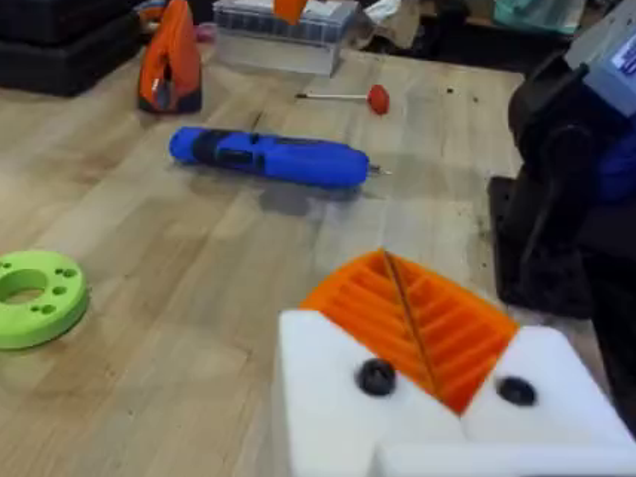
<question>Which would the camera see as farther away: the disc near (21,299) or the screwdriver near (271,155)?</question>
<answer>The screwdriver.</answer>
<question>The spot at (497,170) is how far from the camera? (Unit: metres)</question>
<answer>~0.639 m.</answer>
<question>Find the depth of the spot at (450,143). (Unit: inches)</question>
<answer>~26.9 in.</answer>
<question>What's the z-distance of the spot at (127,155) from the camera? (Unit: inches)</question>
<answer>~22.6 in.</answer>
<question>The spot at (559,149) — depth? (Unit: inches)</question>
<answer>~16.3 in.</answer>
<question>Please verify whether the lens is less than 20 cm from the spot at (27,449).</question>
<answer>No.</answer>
